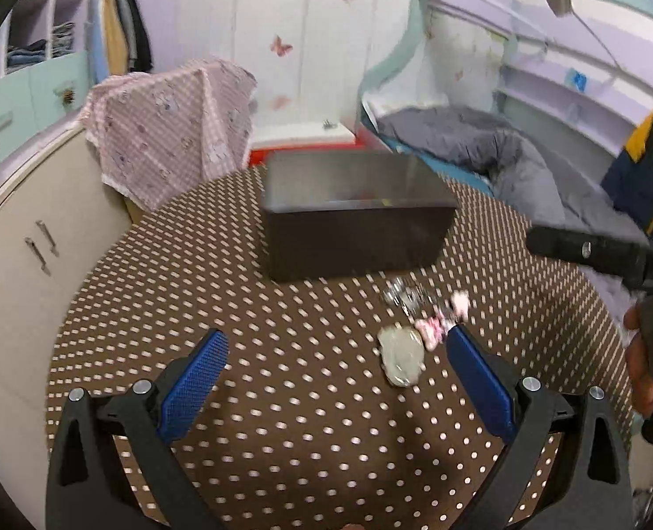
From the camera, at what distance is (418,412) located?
139 mm

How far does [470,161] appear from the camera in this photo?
100.9 cm

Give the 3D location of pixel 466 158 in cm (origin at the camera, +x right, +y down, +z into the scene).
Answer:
(61.1, -46.5, 101.2)

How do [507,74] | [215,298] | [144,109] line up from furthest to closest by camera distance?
[507,74], [144,109], [215,298]

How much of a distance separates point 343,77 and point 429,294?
63.04 inches

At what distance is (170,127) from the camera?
2.330 feet

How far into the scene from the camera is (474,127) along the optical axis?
1134mm

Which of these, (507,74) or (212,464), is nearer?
(212,464)

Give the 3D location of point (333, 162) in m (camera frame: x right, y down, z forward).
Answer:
(0.005, -0.085, 0.214)

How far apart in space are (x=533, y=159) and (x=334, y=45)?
4.005 ft

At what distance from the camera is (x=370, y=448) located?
124mm

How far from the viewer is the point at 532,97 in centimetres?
119.3

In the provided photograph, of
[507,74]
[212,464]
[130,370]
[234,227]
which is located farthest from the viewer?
[507,74]

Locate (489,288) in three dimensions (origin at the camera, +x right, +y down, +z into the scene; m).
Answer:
(0.144, 0.022, 0.210)

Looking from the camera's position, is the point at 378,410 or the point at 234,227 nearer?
the point at 378,410

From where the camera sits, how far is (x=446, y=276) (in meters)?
0.219

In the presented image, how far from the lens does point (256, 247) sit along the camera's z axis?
23.5 centimetres

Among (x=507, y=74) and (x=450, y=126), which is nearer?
(x=450, y=126)

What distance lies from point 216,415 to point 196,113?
88.4 centimetres

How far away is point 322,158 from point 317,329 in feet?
0.459

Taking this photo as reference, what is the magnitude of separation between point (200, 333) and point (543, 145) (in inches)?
63.44

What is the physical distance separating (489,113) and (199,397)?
1.938 meters

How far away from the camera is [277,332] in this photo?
17.8 centimetres
